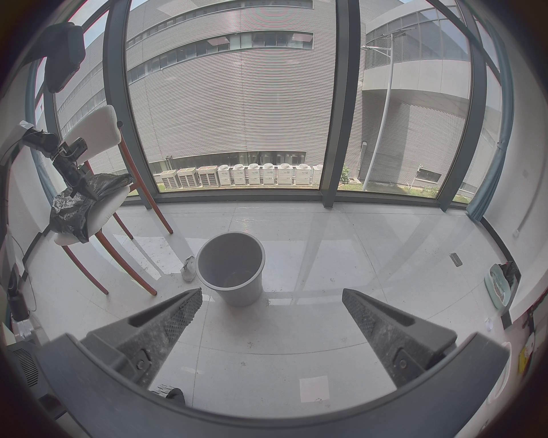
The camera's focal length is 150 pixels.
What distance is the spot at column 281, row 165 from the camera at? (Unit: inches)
about 39.4in
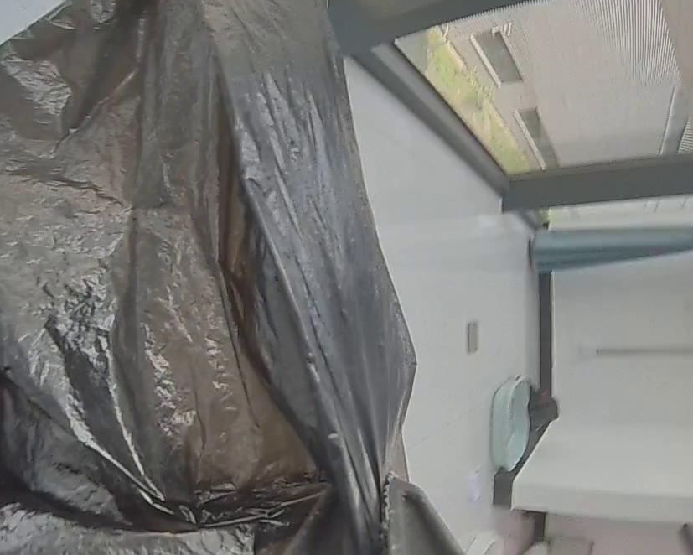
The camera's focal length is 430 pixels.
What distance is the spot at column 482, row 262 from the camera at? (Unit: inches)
about 65.3in
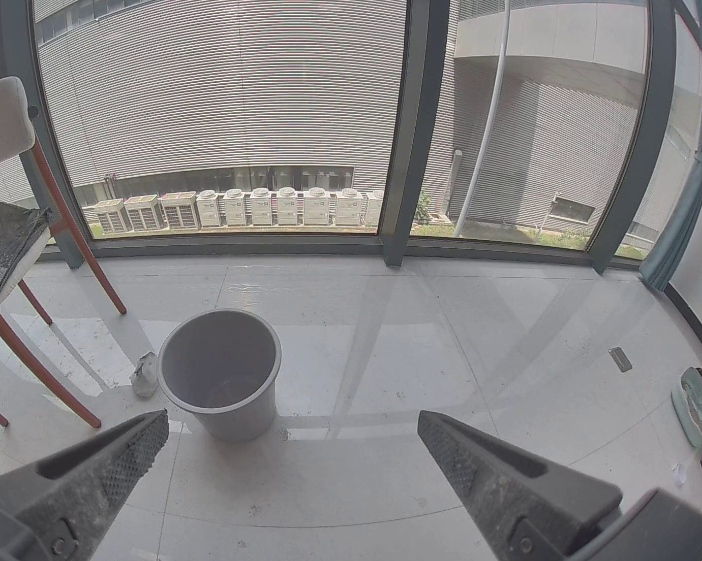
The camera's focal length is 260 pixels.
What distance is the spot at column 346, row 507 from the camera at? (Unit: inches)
about 17.1in
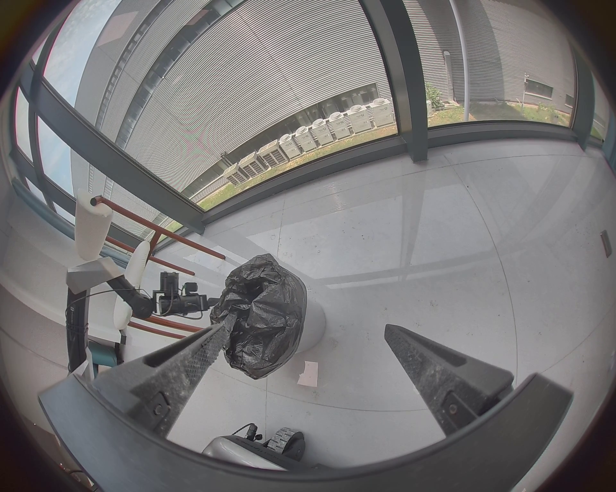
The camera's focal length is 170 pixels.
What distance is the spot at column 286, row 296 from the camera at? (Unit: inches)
about 12.5in
